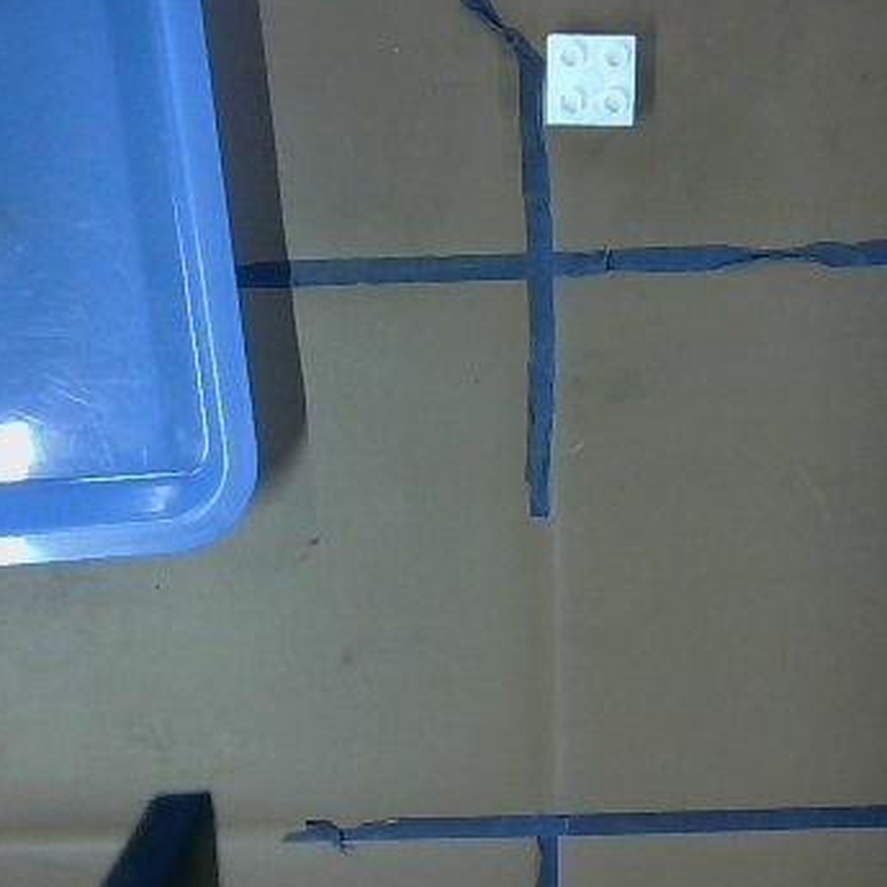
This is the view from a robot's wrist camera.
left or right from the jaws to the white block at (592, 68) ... Right.
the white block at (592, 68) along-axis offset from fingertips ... 28.6 cm.
